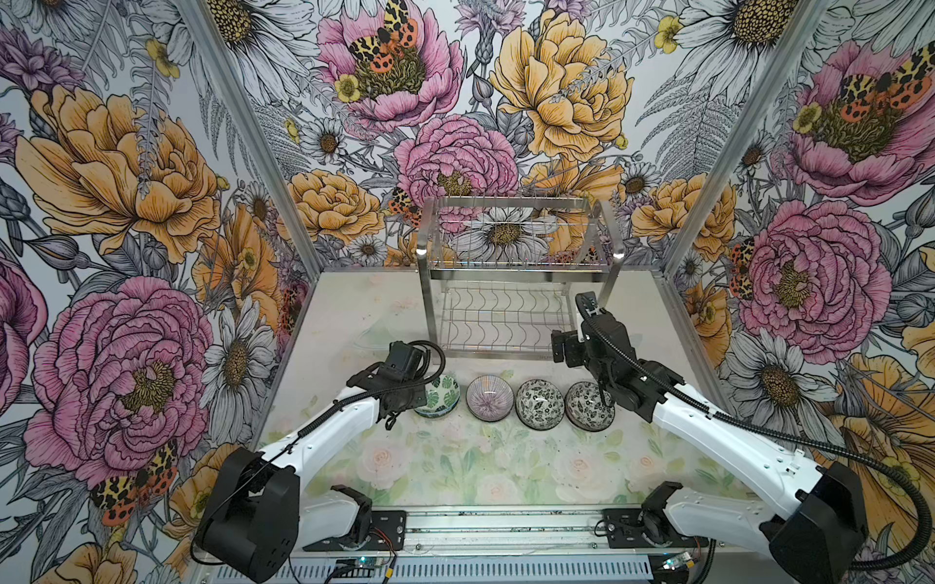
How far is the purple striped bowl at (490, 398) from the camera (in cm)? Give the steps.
Actual size: about 11.3 cm
Endpoints: (473, 415), (506, 381)
Size in the image = sqrt((506 - 473)^2 + (415 - 381)^2) = 47 px
Focal length: about 370 px
Depth = focal length * actual size / size in the image = 370 * 11.3 / 47 = 89.0 cm
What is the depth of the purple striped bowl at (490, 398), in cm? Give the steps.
Actual size: about 11.7 cm
Endpoints: (472, 380), (507, 416)
Size in the image = sqrt((507 - 472)^2 + (416 - 380)^2) = 50 px
Depth = focal length * actual size / size in the image = 370 * 11.7 / 50 = 86.6 cm
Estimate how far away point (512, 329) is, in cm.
103.1
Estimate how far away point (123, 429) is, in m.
0.585
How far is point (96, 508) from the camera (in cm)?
54.5
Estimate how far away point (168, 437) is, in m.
0.670
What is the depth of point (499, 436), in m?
0.884
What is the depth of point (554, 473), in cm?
82.9
